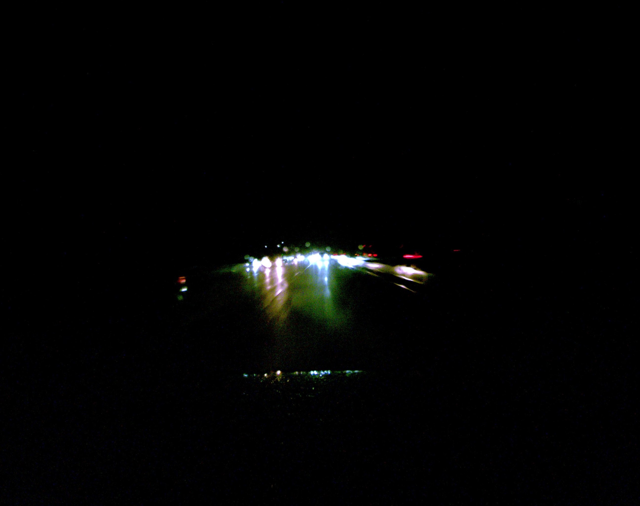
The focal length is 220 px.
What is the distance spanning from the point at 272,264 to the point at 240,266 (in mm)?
16737

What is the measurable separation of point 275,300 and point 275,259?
89.3 ft

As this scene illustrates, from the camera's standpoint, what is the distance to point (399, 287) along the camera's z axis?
373 inches

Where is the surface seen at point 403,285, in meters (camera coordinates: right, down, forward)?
(3.33, 1.22, 9.11)

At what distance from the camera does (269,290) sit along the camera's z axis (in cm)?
1086

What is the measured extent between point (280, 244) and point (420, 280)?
29830 mm

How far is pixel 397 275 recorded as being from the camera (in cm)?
1016

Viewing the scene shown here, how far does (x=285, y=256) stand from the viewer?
38.2 meters

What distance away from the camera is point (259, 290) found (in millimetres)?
11105

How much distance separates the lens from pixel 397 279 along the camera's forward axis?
1018 cm

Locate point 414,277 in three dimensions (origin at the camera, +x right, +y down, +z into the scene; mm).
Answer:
(3442, 797, 8265)

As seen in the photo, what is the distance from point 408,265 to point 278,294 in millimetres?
8197

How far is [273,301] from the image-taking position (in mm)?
8174

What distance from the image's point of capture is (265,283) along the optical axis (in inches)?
535

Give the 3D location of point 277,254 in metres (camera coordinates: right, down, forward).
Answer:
(-6.81, -0.21, 35.14)

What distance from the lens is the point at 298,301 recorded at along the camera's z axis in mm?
7760
